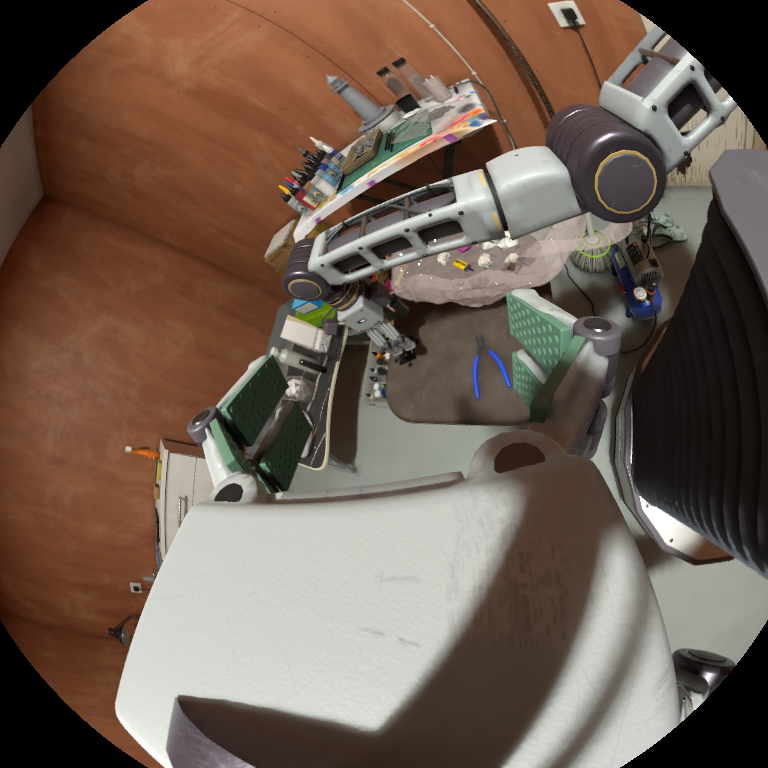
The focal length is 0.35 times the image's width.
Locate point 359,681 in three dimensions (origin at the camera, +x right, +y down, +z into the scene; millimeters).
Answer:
(-2, 30, 16)

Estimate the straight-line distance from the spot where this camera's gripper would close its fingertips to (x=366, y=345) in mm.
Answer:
1252

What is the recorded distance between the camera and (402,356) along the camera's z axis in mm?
625

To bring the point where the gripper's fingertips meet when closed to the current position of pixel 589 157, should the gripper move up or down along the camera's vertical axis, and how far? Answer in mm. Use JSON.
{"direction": "up", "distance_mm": 171}

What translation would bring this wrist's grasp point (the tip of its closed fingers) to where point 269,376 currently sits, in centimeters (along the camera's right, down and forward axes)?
(-6.0, 0.4, -0.8)

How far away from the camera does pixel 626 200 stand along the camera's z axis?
13.0cm

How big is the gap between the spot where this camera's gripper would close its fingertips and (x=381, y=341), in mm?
367

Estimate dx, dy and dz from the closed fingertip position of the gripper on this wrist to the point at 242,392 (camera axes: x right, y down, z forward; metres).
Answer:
(-0.063, 0.011, -0.028)

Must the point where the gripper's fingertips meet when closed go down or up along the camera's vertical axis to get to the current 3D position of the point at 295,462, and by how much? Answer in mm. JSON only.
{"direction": "down", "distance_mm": 46}

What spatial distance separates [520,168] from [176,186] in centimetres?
155.0

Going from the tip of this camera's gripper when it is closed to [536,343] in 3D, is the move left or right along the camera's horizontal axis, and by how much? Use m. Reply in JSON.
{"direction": "right", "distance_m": 0.049}

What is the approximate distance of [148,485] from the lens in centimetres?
115.5

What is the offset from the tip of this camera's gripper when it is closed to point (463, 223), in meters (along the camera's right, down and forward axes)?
(0.074, -0.154, 0.103)

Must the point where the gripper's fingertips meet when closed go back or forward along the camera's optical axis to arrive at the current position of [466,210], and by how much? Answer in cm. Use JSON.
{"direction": "forward", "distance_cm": 8.6}

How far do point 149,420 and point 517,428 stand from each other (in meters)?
1.917

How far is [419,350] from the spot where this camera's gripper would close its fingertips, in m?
0.483

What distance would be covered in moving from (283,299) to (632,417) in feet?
7.299

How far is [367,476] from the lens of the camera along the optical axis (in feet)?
3.797

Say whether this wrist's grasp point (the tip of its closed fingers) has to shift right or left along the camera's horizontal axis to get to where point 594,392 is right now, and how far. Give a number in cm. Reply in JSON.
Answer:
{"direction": "right", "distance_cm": 4.2}

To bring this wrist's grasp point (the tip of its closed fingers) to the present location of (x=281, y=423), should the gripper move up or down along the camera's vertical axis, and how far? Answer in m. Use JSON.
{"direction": "down", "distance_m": 0.027}
